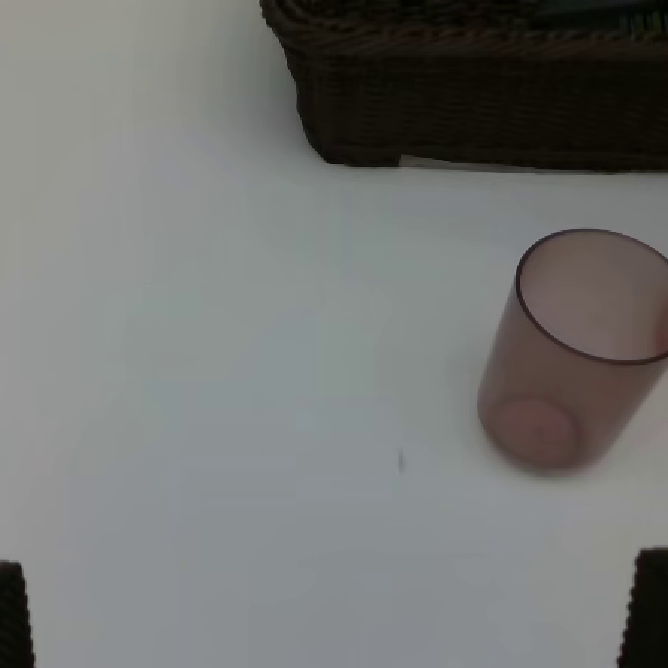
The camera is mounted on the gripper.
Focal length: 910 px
### How wide does the hand have to open to take the mauve cup, in mm? A rough figure will do. Number only.
68

### How far does the mauve cup at (600, 311) sit from the brown basket at (440, 79), in mm? A rough figure will do. Number only.
159

### What would a ruler say the mauve cup is, lengthwise, in mm? A rough figure will do. Number only.
112

### Determine whether the brown basket or the mauve cup is closer to the camera.
mauve cup

